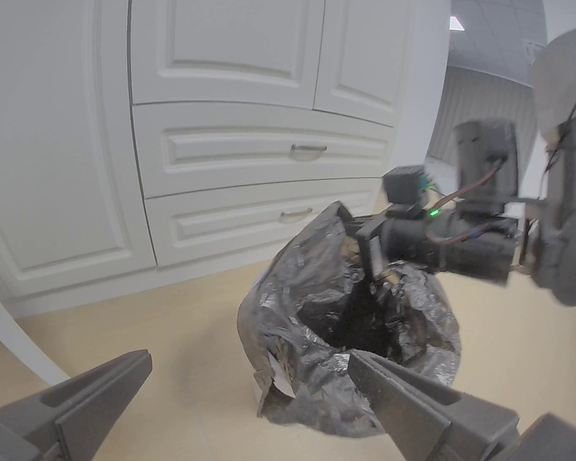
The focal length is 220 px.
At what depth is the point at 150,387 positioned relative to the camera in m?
0.30

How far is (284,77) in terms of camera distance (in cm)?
42.4

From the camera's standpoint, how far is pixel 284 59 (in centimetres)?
40.1

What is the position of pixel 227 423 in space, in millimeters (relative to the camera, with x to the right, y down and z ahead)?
(-92, 335, 282)

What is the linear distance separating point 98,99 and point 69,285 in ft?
1.40

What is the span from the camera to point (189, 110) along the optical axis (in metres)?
0.35

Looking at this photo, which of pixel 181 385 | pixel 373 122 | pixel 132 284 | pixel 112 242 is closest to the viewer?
pixel 181 385

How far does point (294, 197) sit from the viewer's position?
611mm

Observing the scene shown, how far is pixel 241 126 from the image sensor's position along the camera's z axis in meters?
0.43

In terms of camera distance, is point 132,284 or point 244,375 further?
point 132,284

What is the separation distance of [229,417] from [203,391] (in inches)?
2.69

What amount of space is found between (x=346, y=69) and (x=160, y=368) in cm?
81.7

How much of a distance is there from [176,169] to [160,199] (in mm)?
70

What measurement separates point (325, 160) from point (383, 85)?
0.32 metres

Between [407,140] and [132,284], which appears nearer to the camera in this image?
[132,284]

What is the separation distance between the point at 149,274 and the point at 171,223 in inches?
6.25

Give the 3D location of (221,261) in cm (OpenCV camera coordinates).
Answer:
(-18.5, 8.7, 58.4)

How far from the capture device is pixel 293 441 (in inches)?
10.94

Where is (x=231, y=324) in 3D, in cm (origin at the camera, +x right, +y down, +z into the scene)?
(-12.7, 21.9, 46.6)

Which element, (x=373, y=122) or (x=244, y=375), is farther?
(x=373, y=122)

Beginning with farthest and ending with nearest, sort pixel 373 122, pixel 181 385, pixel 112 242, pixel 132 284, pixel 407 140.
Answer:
pixel 407 140
pixel 373 122
pixel 132 284
pixel 112 242
pixel 181 385

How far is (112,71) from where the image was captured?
23.9cm

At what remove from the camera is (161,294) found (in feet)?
1.61
